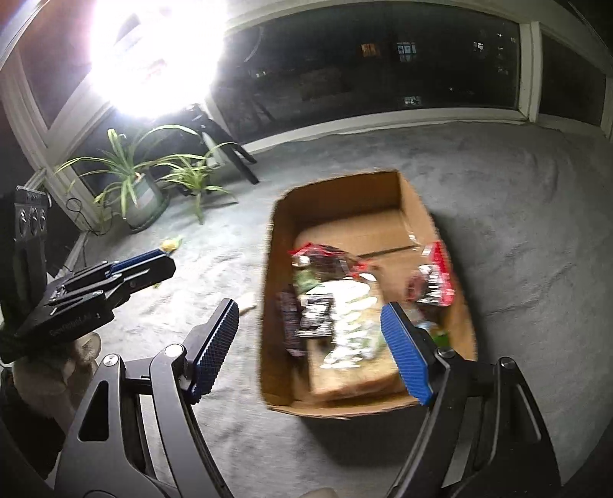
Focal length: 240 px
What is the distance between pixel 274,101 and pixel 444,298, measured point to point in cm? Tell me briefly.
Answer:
About 53.5 cm apart.
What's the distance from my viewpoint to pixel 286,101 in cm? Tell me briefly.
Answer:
Roughly 48.8 cm from the viewpoint.
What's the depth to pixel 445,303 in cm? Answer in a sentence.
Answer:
The camera is 15.3 cm from pixel 445,303.
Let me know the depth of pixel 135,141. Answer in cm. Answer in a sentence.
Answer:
Pixel 135,141 sits about 43.0 cm away.
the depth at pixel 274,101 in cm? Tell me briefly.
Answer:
Somewhere near 48.7 cm.
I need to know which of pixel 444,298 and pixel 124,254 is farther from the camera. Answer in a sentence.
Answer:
It would be pixel 124,254.
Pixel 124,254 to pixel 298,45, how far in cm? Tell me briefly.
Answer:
Approximately 63.9 cm.
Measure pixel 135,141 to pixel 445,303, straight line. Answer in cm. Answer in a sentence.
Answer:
It's about 66.8 cm.
